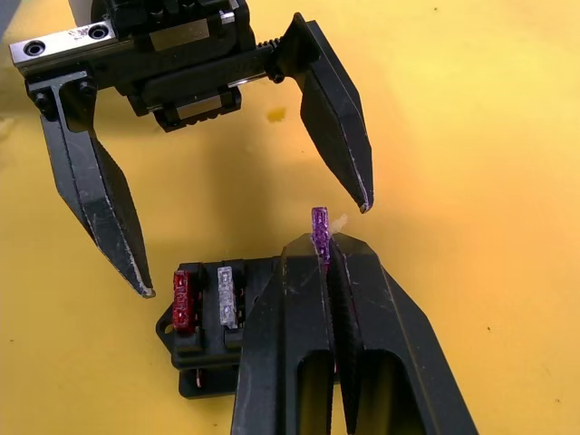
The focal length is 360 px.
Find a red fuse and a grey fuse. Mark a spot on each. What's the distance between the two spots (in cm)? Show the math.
Red fuse: pixel (184, 323), depth: about 12.3 cm
Grey fuse: pixel (228, 316), depth: about 12.7 cm
Gap in the image plane: about 1.5 cm
Depth gap = 12.7 - 12.3 = 0.4 cm
Total distance = sqrt(gap in the image plane^2 + depth gap^2) = sqrt(1.5^2 + 0.4^2) = 1.6 cm
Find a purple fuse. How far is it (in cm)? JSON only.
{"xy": [321, 236], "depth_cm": 9.4}
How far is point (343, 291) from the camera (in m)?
0.072
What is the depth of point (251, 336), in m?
0.064
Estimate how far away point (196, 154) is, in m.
0.191
